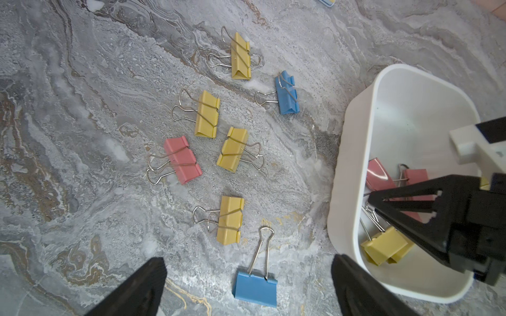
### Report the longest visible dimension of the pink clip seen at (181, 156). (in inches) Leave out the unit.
2

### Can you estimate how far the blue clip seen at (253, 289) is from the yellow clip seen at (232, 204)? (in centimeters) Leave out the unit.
10

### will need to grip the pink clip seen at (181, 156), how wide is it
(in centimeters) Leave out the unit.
3

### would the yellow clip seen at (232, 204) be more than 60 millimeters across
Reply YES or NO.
NO.

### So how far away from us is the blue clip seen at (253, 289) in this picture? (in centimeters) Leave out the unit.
21

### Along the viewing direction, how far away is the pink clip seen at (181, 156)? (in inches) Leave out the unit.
8

